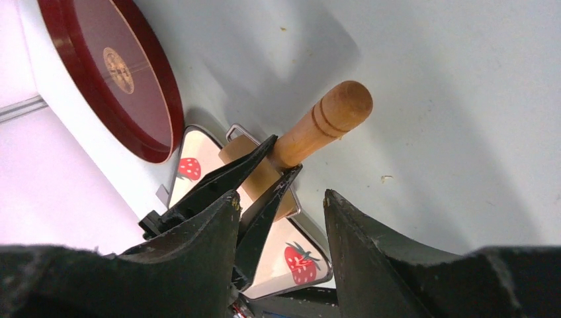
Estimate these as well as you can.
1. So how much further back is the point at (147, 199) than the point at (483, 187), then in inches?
20.8 inches.
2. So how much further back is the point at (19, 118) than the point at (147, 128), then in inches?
13.8 inches.
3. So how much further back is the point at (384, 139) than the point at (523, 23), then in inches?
3.2 inches.
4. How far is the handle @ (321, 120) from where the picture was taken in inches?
7.2 inches.
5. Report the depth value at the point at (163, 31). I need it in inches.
12.4 inches.
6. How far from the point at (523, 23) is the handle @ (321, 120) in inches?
4.4 inches.
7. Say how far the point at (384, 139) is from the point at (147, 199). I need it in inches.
26.2 inches.
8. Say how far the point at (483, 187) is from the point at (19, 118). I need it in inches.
44.5 inches.
